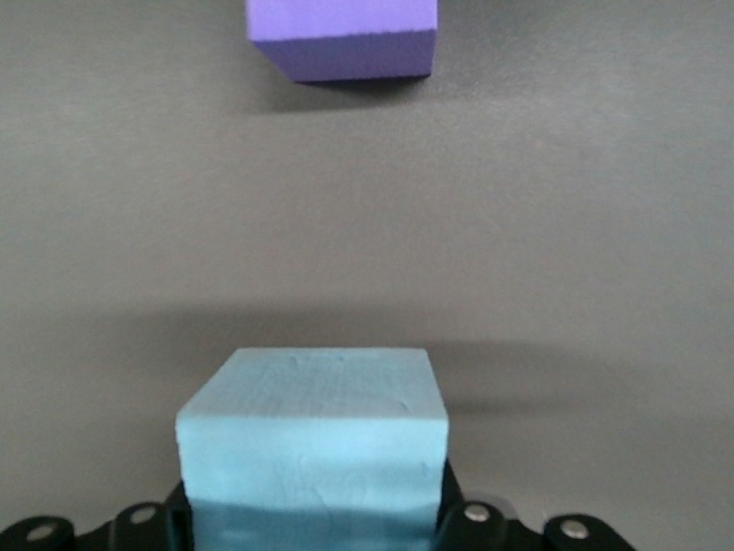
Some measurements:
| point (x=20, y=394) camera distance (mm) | 251 |
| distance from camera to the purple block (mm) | 160 |
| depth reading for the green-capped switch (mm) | No green-capped switch in this image |
